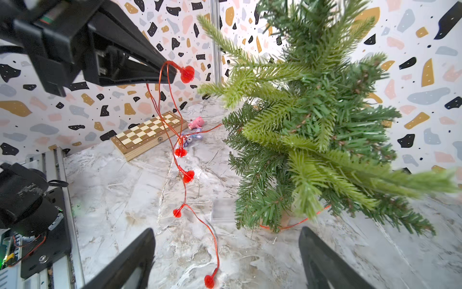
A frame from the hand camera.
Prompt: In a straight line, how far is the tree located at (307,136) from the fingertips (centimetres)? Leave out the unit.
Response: 10.5

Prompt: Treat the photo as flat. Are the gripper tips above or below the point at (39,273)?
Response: above

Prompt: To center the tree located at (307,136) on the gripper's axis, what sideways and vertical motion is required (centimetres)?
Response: 7.1 right / 2.7 up

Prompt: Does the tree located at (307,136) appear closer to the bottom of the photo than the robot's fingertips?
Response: no

